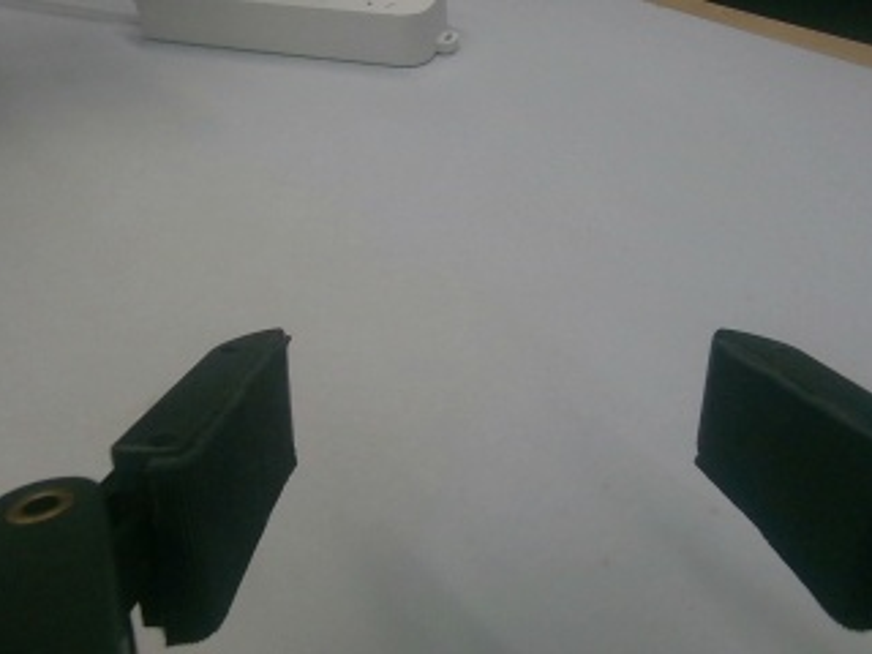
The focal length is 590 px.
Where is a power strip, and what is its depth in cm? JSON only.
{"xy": [393, 34], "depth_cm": 35.1}
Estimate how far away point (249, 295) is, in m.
0.221
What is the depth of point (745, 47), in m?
0.385
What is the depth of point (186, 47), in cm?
38.9
